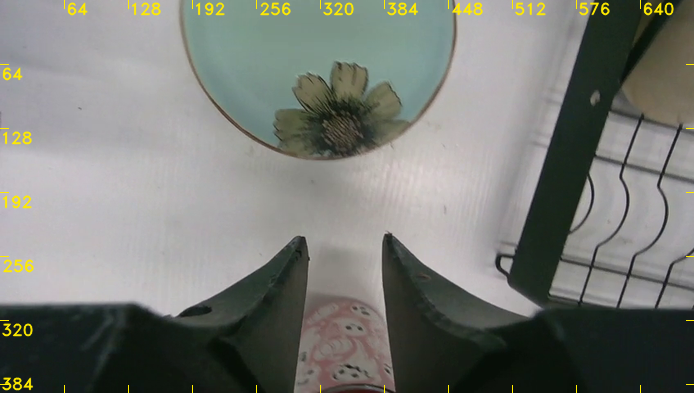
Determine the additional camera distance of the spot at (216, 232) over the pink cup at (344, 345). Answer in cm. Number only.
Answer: 6.1
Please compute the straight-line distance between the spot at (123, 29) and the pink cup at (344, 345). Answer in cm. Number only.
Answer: 28.3
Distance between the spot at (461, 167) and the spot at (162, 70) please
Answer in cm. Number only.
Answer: 25.4
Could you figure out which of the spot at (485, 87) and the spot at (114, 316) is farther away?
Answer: spot at (485, 87)
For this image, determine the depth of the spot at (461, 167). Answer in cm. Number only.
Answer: 30.0
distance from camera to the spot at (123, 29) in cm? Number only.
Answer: 26.5
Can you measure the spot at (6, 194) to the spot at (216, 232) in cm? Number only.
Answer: 16.5
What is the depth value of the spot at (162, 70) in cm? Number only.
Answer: 27.1
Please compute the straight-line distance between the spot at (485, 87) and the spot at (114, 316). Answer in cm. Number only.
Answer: 31.1
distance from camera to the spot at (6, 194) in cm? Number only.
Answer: 27.5
